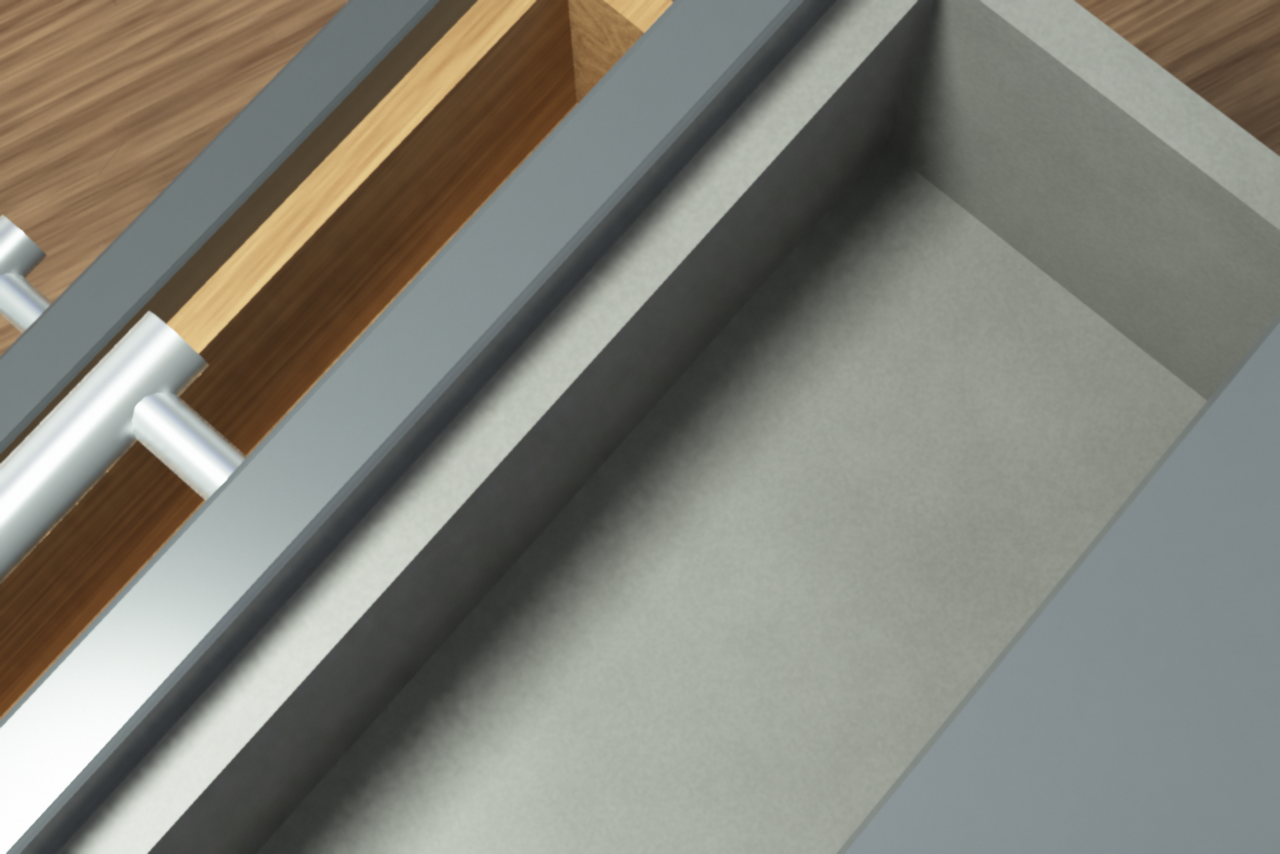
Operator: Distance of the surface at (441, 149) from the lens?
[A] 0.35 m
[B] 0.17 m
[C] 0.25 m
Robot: [A]
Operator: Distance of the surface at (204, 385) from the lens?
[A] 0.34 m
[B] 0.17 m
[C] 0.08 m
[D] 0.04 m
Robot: [A]
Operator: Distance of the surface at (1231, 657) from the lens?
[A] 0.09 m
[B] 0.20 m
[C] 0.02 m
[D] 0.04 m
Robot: [B]
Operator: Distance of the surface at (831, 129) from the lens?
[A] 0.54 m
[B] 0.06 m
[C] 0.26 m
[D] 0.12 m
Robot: [C]
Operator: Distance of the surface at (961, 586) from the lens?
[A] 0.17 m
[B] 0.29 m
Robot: [B]
